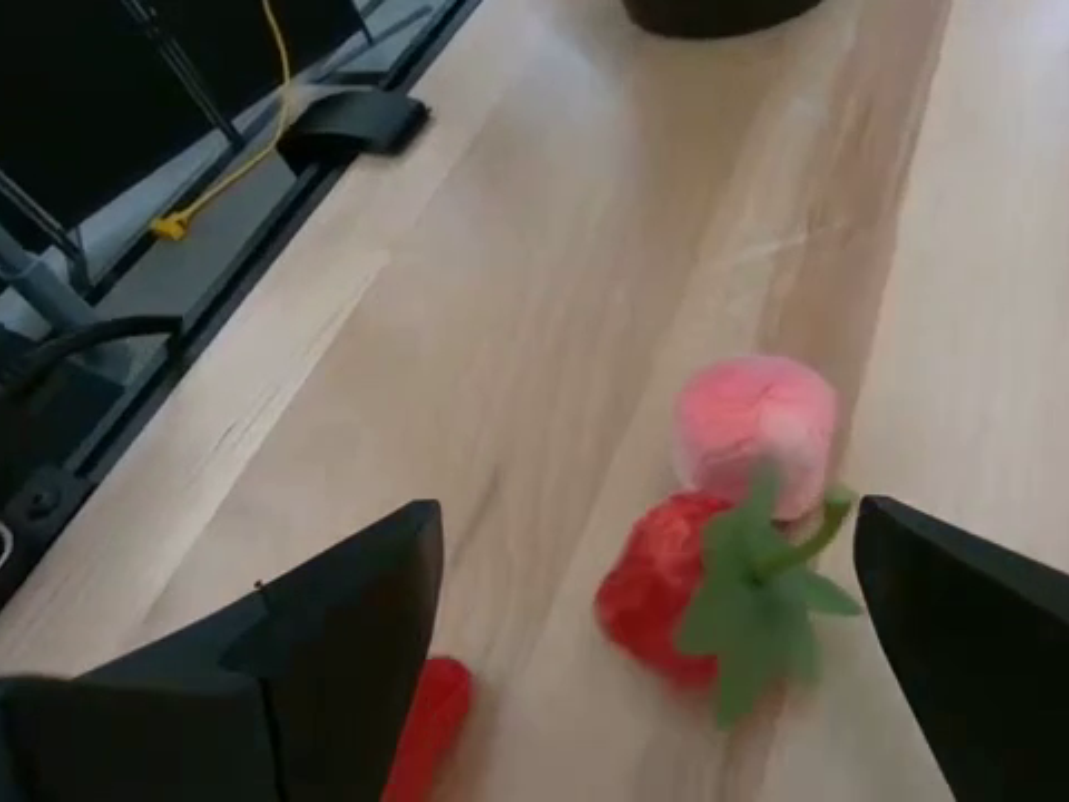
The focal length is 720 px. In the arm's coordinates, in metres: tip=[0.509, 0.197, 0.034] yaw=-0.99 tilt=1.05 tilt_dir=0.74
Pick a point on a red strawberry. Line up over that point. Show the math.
Red strawberry: at (698, 589)
Spot straight below the gripper: (656, 552)
Error right in the picture ≈ 0.006 m
Error up in the picture ≈ -0.007 m
Picture right, in the arm's axes = (cos(yaw), sin(yaw)) = (cos(-0.99), sin(-0.99)) = (0.549, -0.836)
Picture up, in the arm's axes = (-sin(yaw), cos(yaw)) = (0.836, 0.549)
Move = error right × picture right + error up × picture up = 0.006 × (0.549, -0.836) + (-0.007) × (0.836, 0.549) = (-0.003, -0.009) m
New position = tip + move = (0.509, 0.197) + (-0.003, -0.009) = (0.506, 0.188) m
Length of the move = √((-0.003)² + (-0.009)²) = 0.009 m
Lined up already (within 0.02 m)? 0.009 < 0.02, so yes
